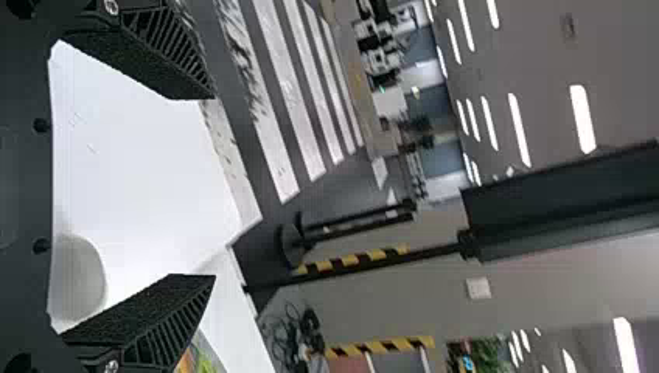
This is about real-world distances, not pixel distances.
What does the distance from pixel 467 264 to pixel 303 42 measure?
10.708 ft

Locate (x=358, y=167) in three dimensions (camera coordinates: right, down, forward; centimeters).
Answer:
(37.0, -28.5, 535.3)

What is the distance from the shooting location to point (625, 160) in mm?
1234

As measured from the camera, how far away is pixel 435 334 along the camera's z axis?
7.295 ft

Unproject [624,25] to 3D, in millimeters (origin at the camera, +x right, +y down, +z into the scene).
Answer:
(2182, -1205, 2532)

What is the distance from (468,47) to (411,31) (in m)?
5.913

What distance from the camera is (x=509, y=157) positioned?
7082 millimetres

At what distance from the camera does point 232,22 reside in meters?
2.445

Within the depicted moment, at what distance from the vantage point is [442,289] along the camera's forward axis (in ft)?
7.092

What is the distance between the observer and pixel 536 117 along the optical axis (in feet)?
15.872

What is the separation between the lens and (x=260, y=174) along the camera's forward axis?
2286mm

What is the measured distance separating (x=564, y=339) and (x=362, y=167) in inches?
192.85

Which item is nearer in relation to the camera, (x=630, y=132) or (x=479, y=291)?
(x=479, y=291)

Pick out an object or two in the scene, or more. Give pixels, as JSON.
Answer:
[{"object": "colourful bag", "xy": [204, 353]}, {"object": "scanner", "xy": [80, 280]}]

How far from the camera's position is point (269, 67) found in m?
2.897

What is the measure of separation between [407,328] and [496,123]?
6382 millimetres

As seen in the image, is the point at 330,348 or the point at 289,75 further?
the point at 289,75

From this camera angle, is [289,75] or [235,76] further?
[289,75]
